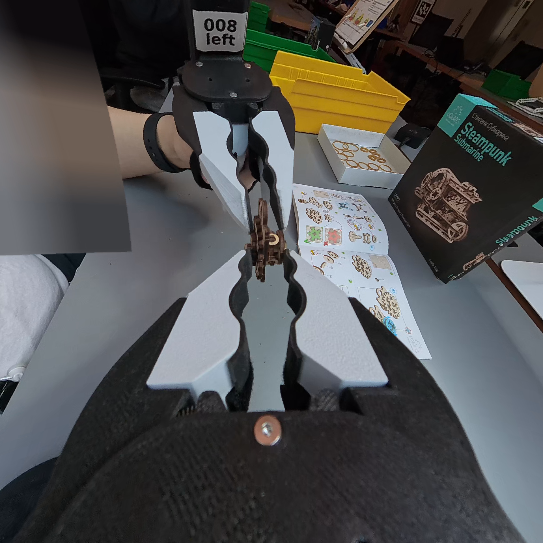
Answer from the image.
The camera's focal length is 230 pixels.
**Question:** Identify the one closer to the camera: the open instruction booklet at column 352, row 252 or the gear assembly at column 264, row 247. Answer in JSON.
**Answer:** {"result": "gear assembly"}

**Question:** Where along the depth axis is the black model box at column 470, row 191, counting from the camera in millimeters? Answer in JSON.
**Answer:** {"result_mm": 292}

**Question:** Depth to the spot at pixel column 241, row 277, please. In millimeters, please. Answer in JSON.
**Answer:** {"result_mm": 106}

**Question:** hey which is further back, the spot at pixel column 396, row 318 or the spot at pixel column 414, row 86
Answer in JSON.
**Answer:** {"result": "spot at pixel column 414, row 86"}

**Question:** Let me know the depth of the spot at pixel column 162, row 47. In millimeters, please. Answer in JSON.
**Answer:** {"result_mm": 857}

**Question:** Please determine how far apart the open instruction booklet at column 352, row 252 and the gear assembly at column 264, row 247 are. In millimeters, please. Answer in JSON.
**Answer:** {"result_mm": 227}

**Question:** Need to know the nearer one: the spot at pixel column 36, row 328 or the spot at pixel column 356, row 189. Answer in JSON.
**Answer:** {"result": "spot at pixel column 36, row 328"}

